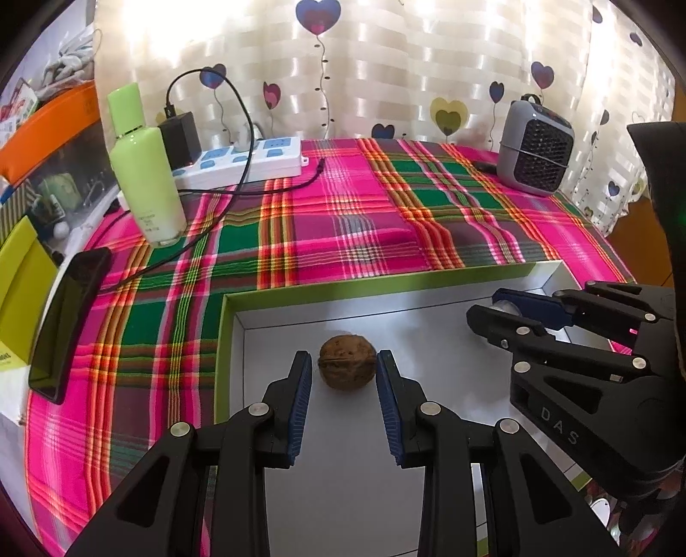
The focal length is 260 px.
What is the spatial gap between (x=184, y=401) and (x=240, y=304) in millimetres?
69

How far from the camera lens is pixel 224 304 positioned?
0.124m

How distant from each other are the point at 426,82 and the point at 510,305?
0.407 metres

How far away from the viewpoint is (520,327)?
0.346 feet

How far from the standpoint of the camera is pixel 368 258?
0.195 m

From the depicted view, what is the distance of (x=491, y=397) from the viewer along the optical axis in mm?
129

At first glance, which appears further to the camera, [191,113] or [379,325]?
[191,113]

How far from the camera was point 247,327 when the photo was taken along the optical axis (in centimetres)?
15.1

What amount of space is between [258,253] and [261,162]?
0.418ft

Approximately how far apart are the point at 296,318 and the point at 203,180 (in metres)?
0.217

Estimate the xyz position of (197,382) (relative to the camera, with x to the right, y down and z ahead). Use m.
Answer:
(-0.085, 0.053, 0.131)

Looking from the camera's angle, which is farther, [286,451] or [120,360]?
[120,360]

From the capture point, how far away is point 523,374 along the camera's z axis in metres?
0.081

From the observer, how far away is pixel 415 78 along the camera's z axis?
0.317 meters

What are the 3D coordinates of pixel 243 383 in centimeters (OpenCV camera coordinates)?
(-5.5, 5.1, 13.2)

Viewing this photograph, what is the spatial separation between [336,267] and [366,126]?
30.4cm

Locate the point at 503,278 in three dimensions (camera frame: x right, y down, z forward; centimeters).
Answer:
(11.0, -0.9, 15.7)

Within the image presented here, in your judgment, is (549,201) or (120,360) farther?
(549,201)

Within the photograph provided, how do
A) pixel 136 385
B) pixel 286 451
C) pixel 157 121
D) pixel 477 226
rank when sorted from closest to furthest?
pixel 286 451, pixel 136 385, pixel 477 226, pixel 157 121

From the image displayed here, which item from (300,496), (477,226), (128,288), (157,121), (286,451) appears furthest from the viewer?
(157,121)

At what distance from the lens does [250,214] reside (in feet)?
0.745

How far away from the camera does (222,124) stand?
0.346 metres

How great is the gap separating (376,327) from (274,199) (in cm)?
16.6
